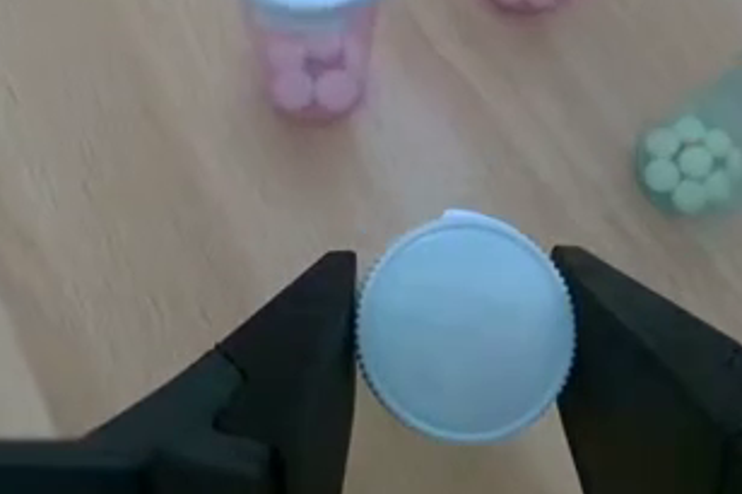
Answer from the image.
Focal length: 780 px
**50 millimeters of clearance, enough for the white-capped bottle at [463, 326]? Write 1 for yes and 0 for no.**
1

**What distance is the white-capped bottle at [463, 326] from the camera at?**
3.4 inches.

